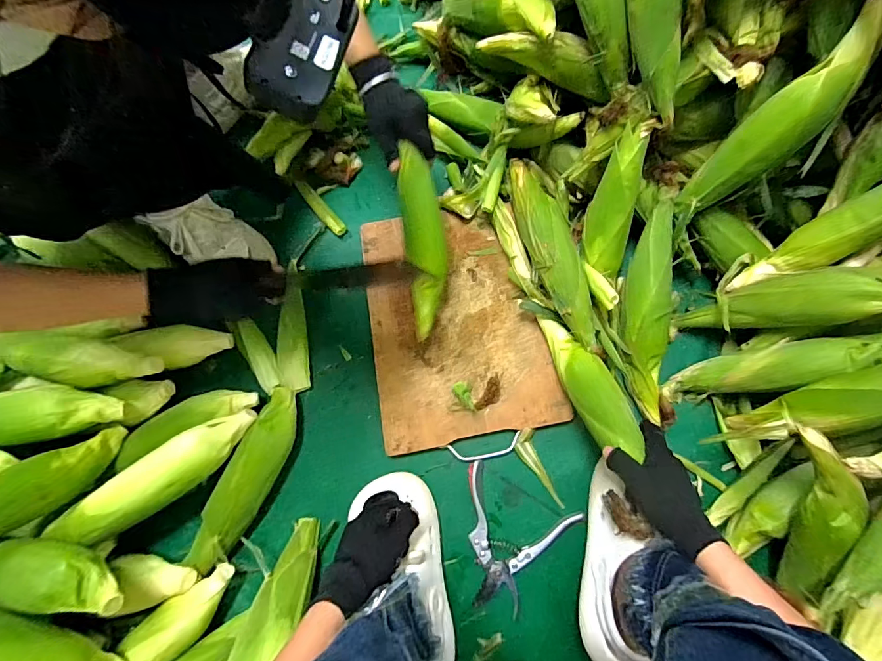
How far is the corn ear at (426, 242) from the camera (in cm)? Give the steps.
Opposite edges: (405, 141), (431, 334)
Actual span ≈ 28.6 cm
Span in the image = √((431 − 405)² + (334 − 141)²) = 195 px
Focal length ≈ 430 px
Distance from the camera = focal length × actual span / span in the image = 430 × 28.6 / 195 = 63.1 cm
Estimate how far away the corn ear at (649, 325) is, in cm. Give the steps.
Opposite edges: (658, 202), (656, 424)
Actual span ≈ 32.9 cm
Span in the image = √((658 − 656)² + (424 − 202)²) = 222 px
Distance from the camera = focal length × actual span / span in the image = 430 × 32.9 / 222 = 63.7 cm
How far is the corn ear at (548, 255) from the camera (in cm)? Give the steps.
Opposite edges: (520, 160), (588, 348)
Actual span ≈ 30.8 cm
Span in the image = √((588 − 520)² + (348 − 160)²) = 200 px
Distance from the camera = focal length × actual span / span in the image = 430 × 30.8 / 200 = 66.2 cm
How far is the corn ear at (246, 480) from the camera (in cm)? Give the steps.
Opposite edges: (294, 393), (197, 570)
Actual span ≈ 28.2 cm
Span in the image = √((294 − 197)² + (570 − 393)²) = 202 px
Distance from the camera = focal length × actual span / span in the image = 430 × 28.2 / 202 = 60.0 cm
